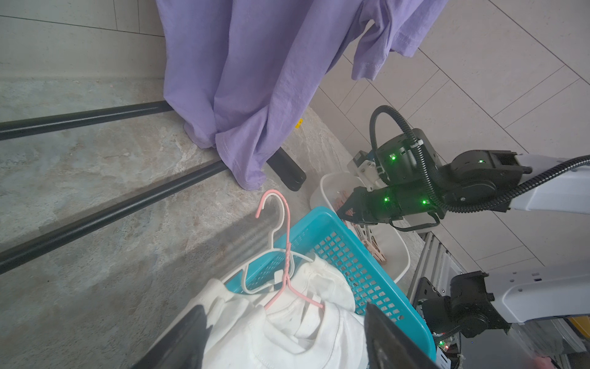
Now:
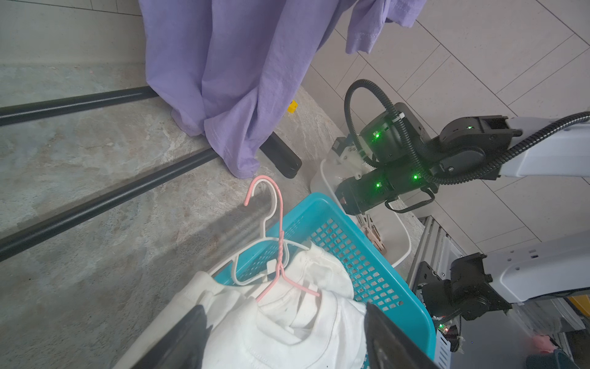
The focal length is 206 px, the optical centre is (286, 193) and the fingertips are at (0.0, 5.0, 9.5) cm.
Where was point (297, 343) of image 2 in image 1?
[302, 353]
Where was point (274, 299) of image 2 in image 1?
[280, 308]
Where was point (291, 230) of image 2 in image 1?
[296, 241]
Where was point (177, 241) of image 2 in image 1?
[186, 249]
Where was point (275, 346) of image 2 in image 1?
[281, 354]
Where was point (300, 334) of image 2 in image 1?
[304, 344]
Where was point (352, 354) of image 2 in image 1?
[353, 365]
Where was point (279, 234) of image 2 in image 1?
[286, 245]
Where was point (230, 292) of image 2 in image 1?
[239, 299]
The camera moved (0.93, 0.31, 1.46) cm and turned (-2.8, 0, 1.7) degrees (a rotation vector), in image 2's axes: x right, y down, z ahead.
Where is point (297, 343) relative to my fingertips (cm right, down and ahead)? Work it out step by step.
Same point in image 1: (302, 353)
Lens distortion: small
Without the rotation = (302, 353) rotated by (2.8, 0, -1.7) degrees = (306, 337)
Parallax in x = 306 - 297 = 9 px, too small to triangulate
Depth ~ 21.2 cm
Right of the camera ~ 1.2 cm
Down from the camera ~ 14.5 cm
Offset = (right, down, depth) - fingertips = (1.2, 14.5, 21.2) - (0.0, 5.0, 9.5) = (1.2, 9.5, 11.7) cm
Would closing now pinch that exact spot? no
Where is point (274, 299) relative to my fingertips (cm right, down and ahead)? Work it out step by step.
Same point in image 1: (280, 308)
Lens distortion: small
Without the rotation = (280, 308) rotated by (2.8, 0, -1.7) degrees = (283, 295)
Parallax in x = 283 - 274 = 9 px, too small to triangulate
Depth ~ 22.4 cm
Right of the camera ~ -1.3 cm
Down from the camera ~ 10.7 cm
Offset = (right, down, depth) - fingertips = (-1.3, 10.7, 22.4) - (0.0, 5.0, 9.5) = (-1.3, 5.7, 12.9) cm
Would closing now pinch that exact spot? no
